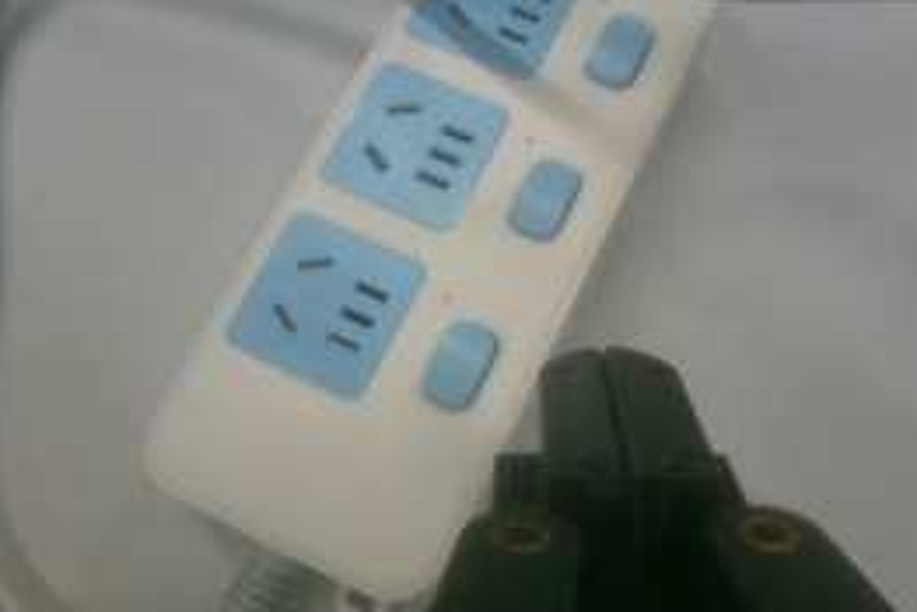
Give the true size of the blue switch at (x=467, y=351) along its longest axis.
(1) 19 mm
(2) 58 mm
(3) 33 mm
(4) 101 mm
1
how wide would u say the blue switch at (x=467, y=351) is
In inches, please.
0.5 in
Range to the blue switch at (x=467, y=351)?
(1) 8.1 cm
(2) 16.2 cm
2
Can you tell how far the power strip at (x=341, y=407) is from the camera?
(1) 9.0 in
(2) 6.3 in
2
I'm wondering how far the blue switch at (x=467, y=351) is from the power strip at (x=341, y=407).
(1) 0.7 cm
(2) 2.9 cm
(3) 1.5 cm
2
